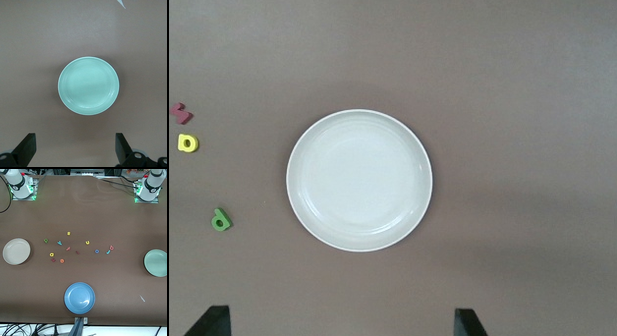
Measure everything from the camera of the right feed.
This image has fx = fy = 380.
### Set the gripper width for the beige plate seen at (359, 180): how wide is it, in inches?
7.9 in

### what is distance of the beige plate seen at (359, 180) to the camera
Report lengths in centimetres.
53.6 cm.

